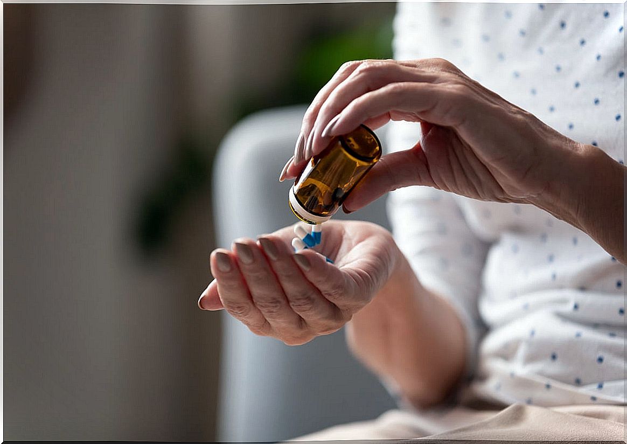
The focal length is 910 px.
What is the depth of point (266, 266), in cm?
49.6
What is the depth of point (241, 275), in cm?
50.1
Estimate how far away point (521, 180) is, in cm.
49.8
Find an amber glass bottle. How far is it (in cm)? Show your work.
Location: (334, 175)
Endpoints: (297, 216), (373, 132)
Span in pixels = sqrt((373 - 297)**2 + (216 - 132)**2) = 113 px
Physical span ~ 6.4 cm
Depth = focal length * physical span / span in pixels = 910 * 6.4 / 113 = 51.5 cm
